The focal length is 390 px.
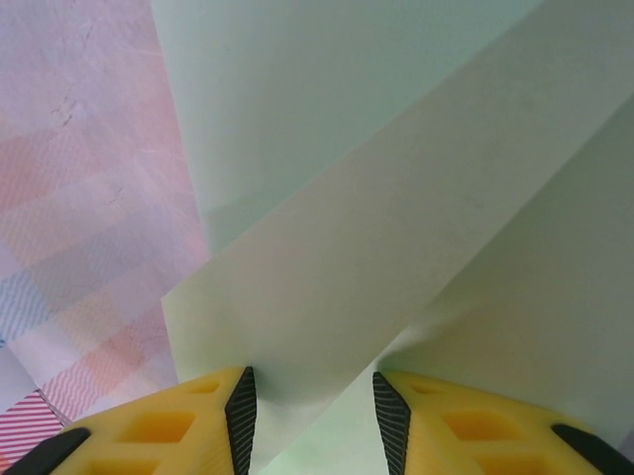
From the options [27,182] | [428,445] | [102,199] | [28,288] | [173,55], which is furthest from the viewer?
[28,288]

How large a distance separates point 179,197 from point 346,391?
6.8 cm

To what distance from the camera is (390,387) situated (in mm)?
78

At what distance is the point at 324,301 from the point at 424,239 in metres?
0.025

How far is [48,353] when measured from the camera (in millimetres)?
370

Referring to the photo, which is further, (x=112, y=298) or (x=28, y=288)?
(x=28, y=288)

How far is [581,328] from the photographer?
0.190 ft

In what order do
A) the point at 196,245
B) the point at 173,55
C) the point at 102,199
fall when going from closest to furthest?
the point at 173,55 → the point at 196,245 → the point at 102,199

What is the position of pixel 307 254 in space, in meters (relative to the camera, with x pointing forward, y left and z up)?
(0.076, 0.001, -0.003)

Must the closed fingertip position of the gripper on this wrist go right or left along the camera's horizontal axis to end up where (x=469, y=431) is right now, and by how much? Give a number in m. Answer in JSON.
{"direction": "right", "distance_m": 0.027}

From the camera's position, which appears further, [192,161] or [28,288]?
[28,288]

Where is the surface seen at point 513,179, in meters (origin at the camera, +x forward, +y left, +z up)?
(0.053, -0.028, 0.008)

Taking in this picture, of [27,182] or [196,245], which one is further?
[27,182]

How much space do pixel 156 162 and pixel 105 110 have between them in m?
0.021

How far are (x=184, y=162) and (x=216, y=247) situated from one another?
0.024m

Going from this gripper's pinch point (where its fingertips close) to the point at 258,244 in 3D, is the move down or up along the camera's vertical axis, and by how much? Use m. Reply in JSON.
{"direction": "up", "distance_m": 0.034}

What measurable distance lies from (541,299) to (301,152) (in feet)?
0.153

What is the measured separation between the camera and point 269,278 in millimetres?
81

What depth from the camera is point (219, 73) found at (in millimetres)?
74

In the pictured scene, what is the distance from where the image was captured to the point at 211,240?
10.5 cm

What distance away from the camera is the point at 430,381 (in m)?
0.079

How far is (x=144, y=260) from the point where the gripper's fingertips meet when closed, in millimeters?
79

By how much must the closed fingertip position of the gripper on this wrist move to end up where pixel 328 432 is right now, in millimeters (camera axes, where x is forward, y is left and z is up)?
(27, -3, -25)

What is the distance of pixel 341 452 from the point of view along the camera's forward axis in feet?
0.397

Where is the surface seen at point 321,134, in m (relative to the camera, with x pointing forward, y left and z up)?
(0.068, -0.002, 0.018)

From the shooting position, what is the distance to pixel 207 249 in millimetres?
108

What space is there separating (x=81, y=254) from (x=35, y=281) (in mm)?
112
